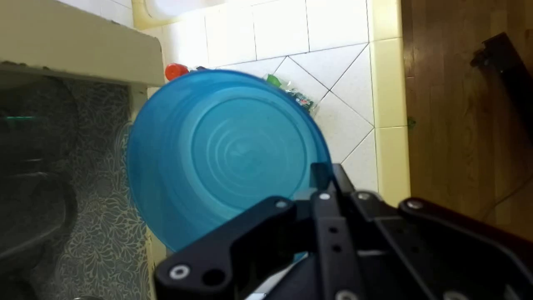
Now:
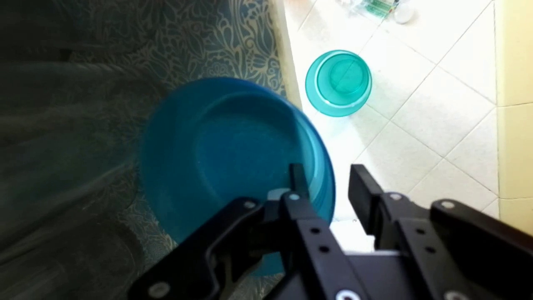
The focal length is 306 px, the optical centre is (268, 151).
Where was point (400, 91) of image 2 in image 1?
hidden
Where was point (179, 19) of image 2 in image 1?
[84, 148]
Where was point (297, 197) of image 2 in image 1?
on the gripper
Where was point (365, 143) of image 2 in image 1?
hidden
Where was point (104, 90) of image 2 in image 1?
[19, 191]
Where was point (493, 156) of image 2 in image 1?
hidden
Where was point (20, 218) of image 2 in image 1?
out of view
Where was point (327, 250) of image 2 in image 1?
on the gripper
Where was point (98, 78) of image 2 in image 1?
[16, 184]
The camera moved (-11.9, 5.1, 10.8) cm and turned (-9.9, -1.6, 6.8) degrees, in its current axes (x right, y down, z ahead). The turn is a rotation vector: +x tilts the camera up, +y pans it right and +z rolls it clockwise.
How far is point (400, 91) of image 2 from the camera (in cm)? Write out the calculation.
Match in image 1: hidden, so can't triangulate
Depth by eye ≈ 50.2 cm
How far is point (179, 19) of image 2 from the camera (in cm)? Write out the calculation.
Match in image 1: (84, 148)
Lens distortion: small
Without the rotation = (84, 148) rotated by (9.9, 1.6, -6.8) degrees = (91, 117)
Disparity in y = 117 - 19 = 98 px
Pixels from centre = 117 - 151 = -34 px
Depth = (focal length × move down - pixels from centre × move ahead) / disparity = (306 × 5.1 - (-34) × 10.8) / 98 = (1560.6 - (-367.2)) / 98 = 1927.8 / 98 = 19.7 cm
